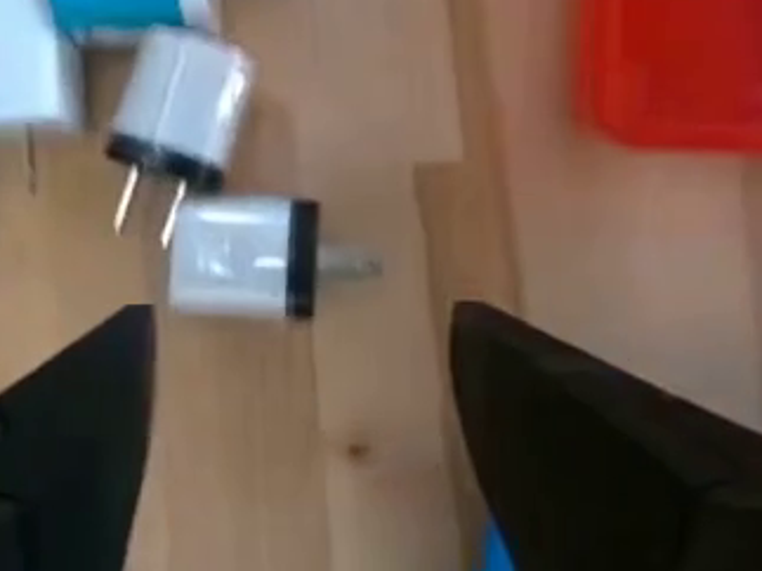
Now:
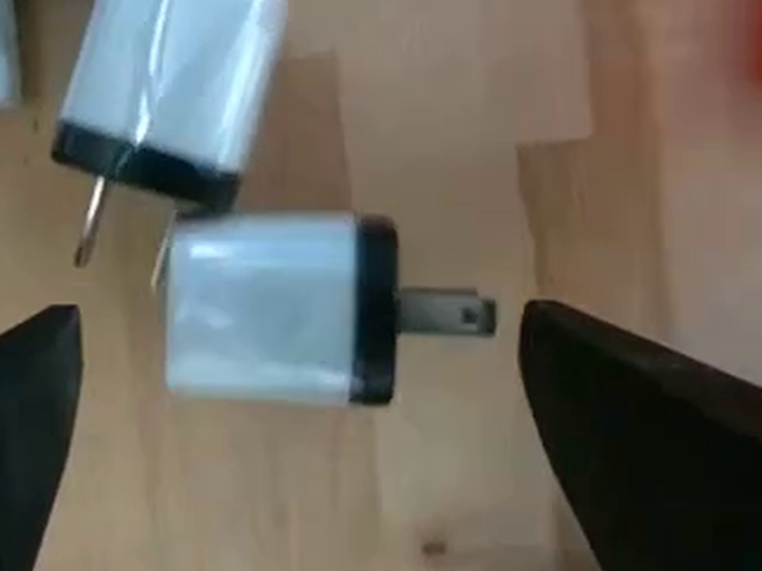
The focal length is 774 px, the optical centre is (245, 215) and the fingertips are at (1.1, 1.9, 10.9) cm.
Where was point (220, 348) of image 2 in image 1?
[204, 280]
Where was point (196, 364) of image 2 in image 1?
[189, 292]
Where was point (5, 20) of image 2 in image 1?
[78, 74]
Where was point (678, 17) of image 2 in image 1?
[516, 80]
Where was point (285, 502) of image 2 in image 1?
[250, 403]
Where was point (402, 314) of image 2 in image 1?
[321, 259]
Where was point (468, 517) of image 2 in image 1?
[381, 425]
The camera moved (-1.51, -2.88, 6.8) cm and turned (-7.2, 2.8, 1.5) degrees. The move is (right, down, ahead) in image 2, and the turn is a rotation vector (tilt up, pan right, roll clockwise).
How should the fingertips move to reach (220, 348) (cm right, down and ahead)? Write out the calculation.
Same point in image 1: (204, 280)
Lens distortion: small
Without the rotation = (204, 280) rotated by (7.2, -2.8, -1.5) degrees = (167, 184)
Parallax in y = 184 - 348 = -164 px
Pixels from centre = 184 - 215 = -31 px
Depth = (focal length * move down - pixels from centre * move ahead) / parallax = (774 * (-2.88) - (-31) * 6.8) / (-164) = (-2229.12 - (-210.8)) / (-164) = -2018.32 / (-164) = 12.3 cm
Right of the camera = (x - centre x) * depth / focal length = (220 - 245) * 12.3 / 774 = -0.4 cm
Down from the camera = (y - centre y) * depth / focal length = (348 - 215) * 12.3 / 774 = 2.1 cm
Offset = (right, down, depth) - fingertips = (-0.4, 2.1, 12.3) - (1.1, 1.9, 10.9) = (-1.5, 0.2, 1.4) cm
Between the fingers? maybe
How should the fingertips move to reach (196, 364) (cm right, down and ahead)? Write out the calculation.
Same point in image 1: (189, 292)
Lens distortion: small
Without the rotation = (189, 292) rotated by (7.2, -2.8, -1.5) degrees = (152, 197)
Parallax in y = 197 - 364 = -167 px
Pixels from centre = 197 - 215 = -18 px
Depth = (focal length * move down - pixels from centre * move ahead) / parallax = (774 * (-2.88) - (-18) * 6.8) / (-167) = (-2229.12 - (-122.4)) / (-167) = -2106.72 / (-167) = 12.6 cm
Right of the camera = (x - centre x) * depth / focal length = (196 - 245) * 12.6 / 774 = -0.8 cm
Down from the camera = (y - centre y) * depth / focal length = (364 - 215) * 12.6 / 774 = 2.4 cm
Offset = (right, down, depth) - fingertips = (-0.8, 2.4, 12.6) - (1.1, 1.9, 10.9) = (-1.9, 0.5, 1.7) cm
Between the fingers? maybe
